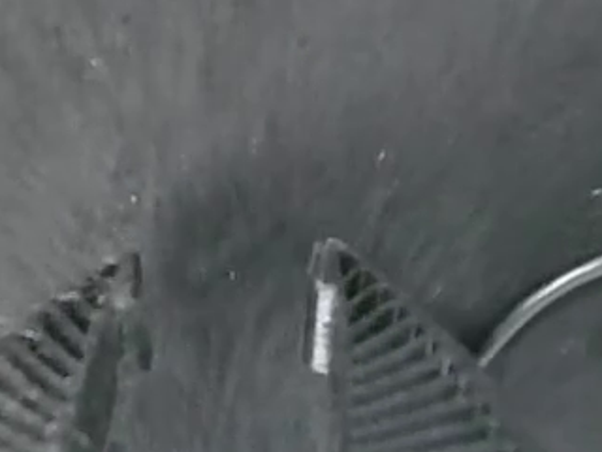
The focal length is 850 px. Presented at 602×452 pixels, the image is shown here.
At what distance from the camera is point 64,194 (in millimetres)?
124

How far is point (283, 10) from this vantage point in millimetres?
118

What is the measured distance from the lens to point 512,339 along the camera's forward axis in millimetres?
134

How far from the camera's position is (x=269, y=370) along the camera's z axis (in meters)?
0.134

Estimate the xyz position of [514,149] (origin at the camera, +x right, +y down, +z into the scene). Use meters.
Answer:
(0.030, -0.011, 0.126)

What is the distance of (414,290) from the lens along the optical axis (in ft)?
0.431

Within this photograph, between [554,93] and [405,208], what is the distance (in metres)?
0.026

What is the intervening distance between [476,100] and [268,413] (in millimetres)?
57

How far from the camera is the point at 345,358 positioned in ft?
0.349

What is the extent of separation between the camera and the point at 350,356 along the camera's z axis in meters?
0.107

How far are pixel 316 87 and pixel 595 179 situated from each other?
0.042m

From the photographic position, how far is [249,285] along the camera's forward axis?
130 mm

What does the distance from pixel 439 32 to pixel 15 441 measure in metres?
0.077

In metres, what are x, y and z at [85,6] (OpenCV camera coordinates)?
(-0.030, -0.031, 0.117)

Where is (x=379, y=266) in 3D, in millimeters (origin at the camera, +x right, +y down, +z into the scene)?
(12, 6, 130)

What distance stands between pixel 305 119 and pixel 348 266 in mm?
22

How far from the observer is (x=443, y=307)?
5.21 inches
